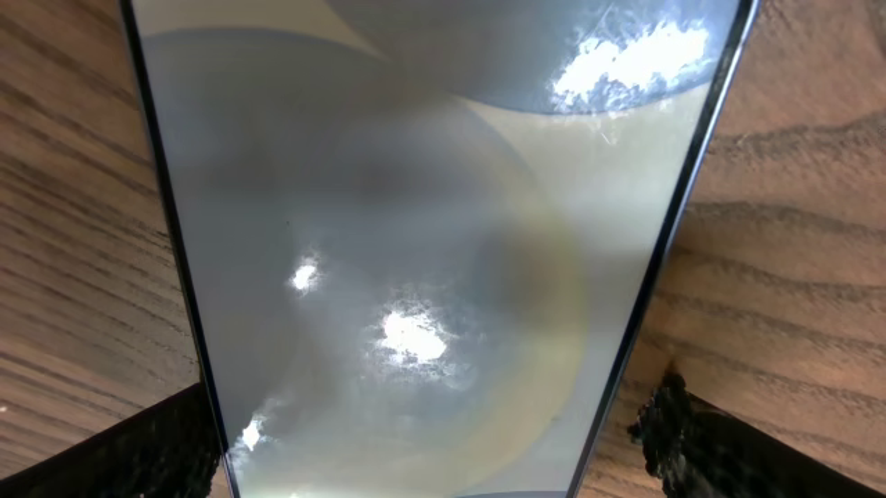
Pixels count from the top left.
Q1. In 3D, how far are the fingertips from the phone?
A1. I estimate 55 mm.

